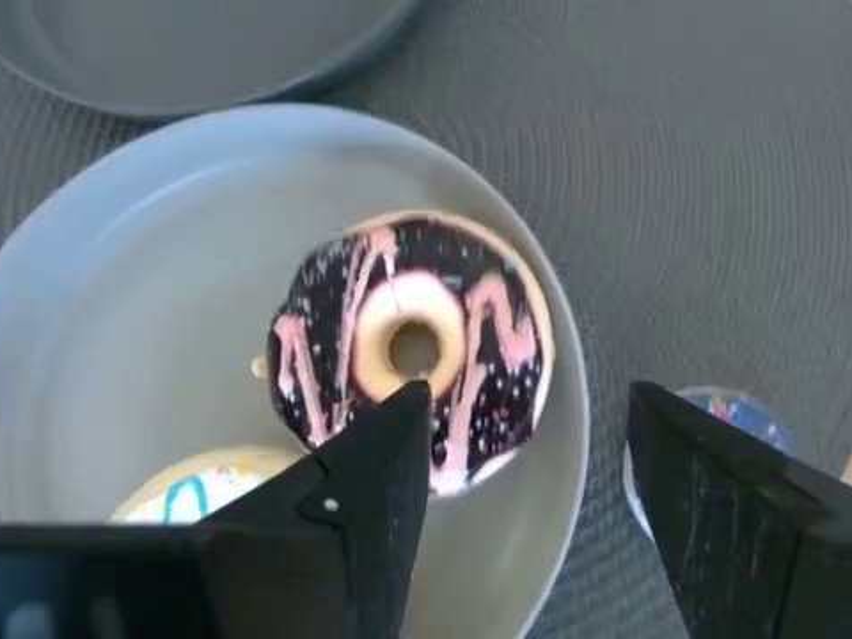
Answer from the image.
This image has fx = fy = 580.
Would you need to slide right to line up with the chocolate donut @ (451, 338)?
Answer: No
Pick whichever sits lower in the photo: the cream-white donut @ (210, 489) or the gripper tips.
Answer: The cream-white donut @ (210, 489)
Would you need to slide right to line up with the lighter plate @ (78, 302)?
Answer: No
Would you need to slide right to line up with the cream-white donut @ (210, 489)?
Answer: No
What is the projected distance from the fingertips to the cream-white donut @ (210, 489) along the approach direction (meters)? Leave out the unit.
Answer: 0.029
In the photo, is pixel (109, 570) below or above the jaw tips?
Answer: Below
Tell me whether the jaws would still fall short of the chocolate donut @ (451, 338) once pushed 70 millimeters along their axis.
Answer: No
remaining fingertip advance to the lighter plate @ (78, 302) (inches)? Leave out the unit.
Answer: 3.5
